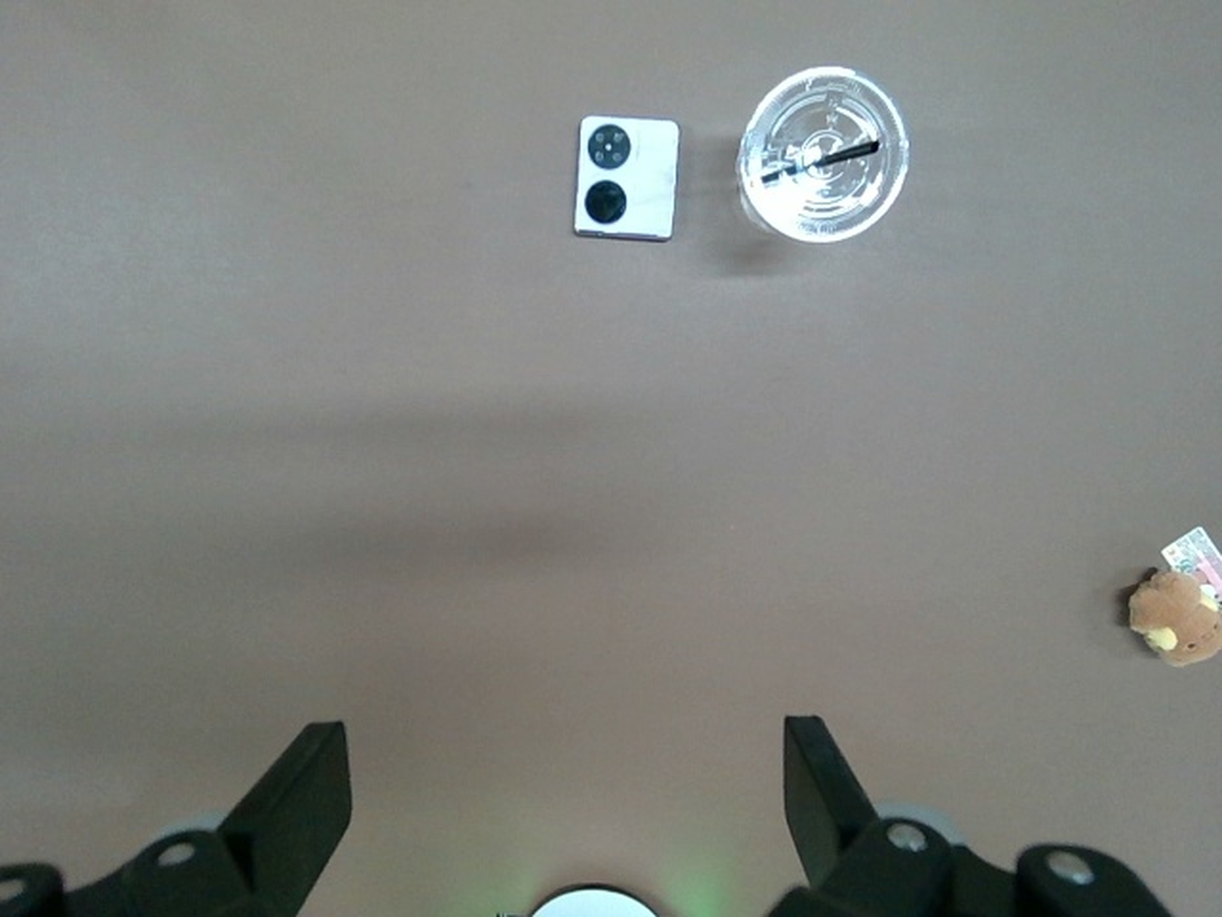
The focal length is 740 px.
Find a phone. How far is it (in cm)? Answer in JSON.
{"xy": [625, 153], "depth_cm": 55.7}
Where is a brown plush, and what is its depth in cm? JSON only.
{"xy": [1177, 619], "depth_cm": 59.6}
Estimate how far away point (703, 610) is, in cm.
63.7
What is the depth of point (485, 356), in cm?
59.8
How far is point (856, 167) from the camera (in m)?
0.432
